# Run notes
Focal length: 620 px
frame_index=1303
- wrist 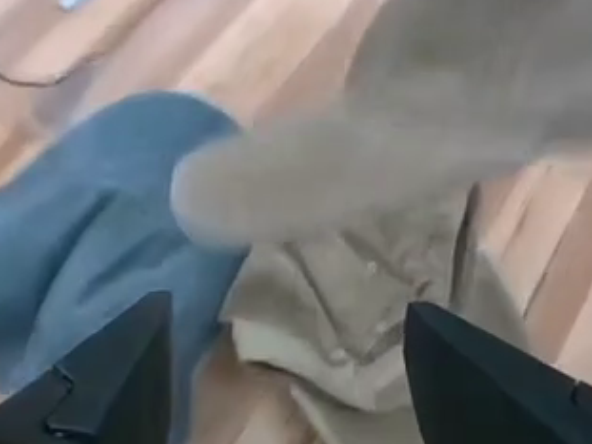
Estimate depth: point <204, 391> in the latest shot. 15.5 in
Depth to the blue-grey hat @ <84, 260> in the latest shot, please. 13.0 in
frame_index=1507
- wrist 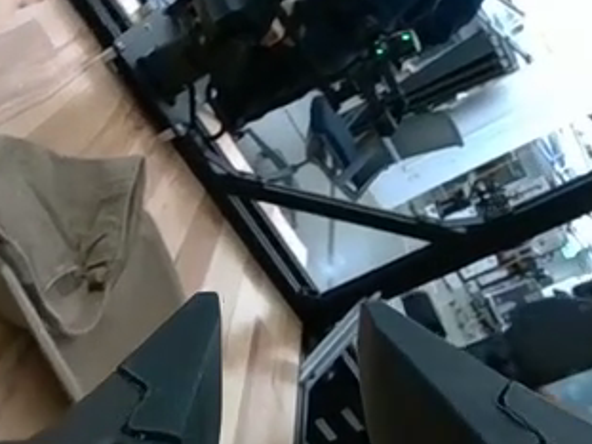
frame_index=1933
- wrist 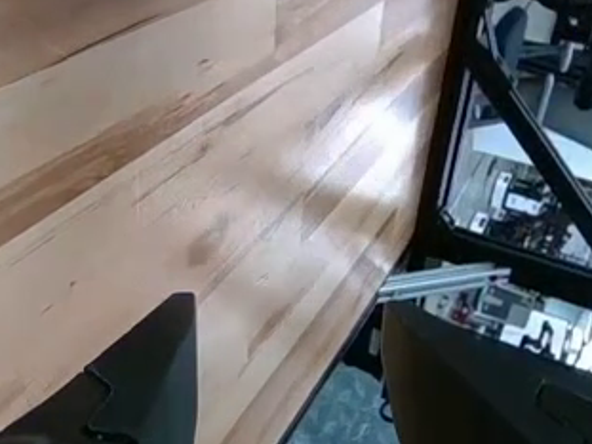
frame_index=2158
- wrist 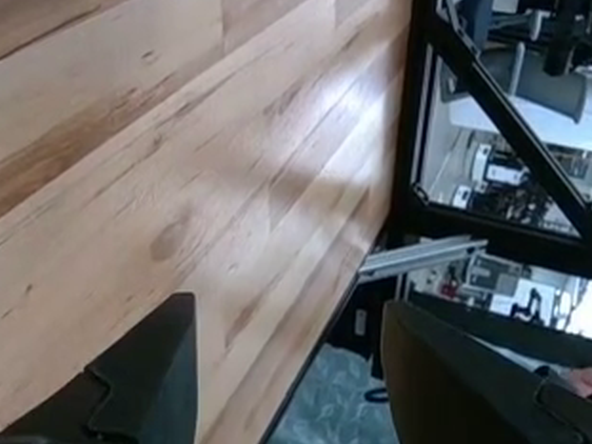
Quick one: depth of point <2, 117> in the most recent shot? 6.9 in
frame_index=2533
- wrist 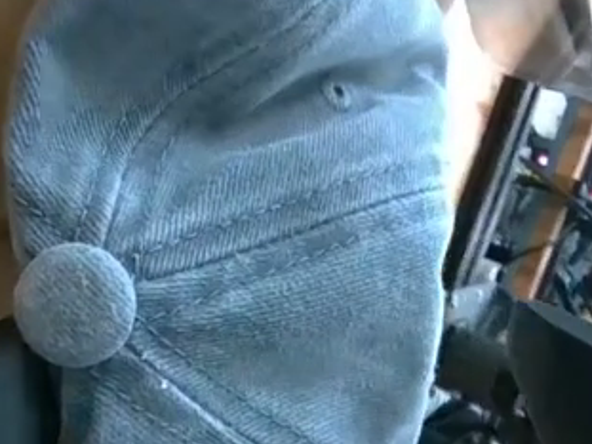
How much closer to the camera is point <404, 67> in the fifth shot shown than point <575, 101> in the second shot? 179.0 in
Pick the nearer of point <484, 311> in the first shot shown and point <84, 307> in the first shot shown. point <84, 307> in the first shot shown
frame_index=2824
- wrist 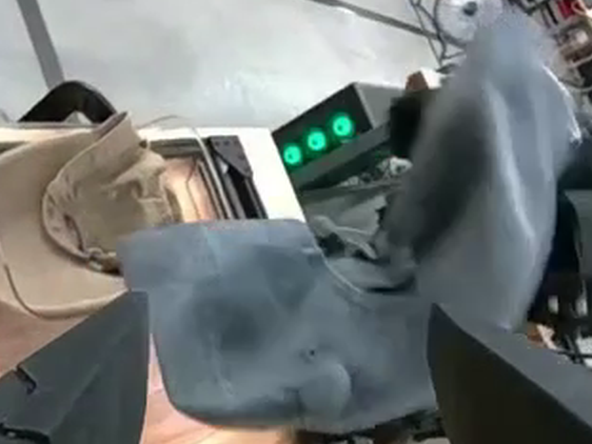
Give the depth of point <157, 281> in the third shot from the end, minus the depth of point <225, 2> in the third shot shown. 1.6 in
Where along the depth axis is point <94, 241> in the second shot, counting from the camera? 18.0 in
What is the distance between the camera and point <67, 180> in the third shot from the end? 8.1 in
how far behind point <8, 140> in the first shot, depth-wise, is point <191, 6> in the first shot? 2.7 in
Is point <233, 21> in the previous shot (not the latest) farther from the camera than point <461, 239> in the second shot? no
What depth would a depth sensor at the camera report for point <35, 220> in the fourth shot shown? 7.7 in
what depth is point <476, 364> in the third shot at 3.2 in
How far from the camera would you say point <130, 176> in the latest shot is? 23.0 in
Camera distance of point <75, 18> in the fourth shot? 7.6 in
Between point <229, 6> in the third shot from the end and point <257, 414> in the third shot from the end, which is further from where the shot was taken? point <257, 414> in the third shot from the end
